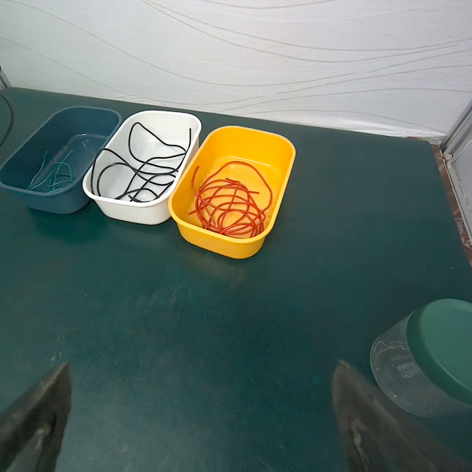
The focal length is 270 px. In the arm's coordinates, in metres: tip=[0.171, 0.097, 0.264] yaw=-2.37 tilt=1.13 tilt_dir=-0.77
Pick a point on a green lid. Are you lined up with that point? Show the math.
Green lid: pixel (470, 356)
Going straight down, the gripper lands at: (212, 427)
Error right in the image ≈ 0.219 m
Error up in the image ≈ 0.037 m
Image right, in the arm's axes = (cos(yaw), sin(yaw)) = (cos(-2.37), sin(-2.37)) = (-0.717, -0.697)
Image up, in the arm's axes = (-sin(yaw), cos(yaw)) = (0.697, -0.717)
Move = error right × image right + error up × image up = 0.219 × (-0.717, -0.697) + 0.037 × (0.697, -0.717) = (-0.131, -0.179) m
Target = tip + move = (0.171, 0.097) + (-0.131, -0.179) = (0.040, -0.082) m
Distance to move = √((-0.131)² + (-0.179)²) = 0.222 m
Lined up (within 0.02 m)? 0.222 ≥ 0.02, so no
